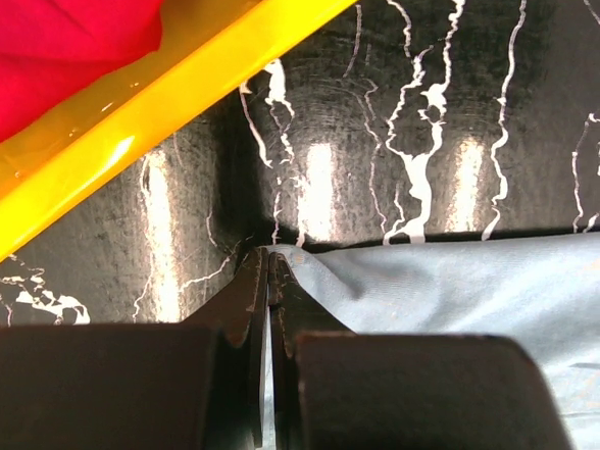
How should I move, left or right, to get my gripper in line with the grey-blue cloth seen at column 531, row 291? right
how far ahead along the gripper direction is the grey-blue cloth around 0.8 cm
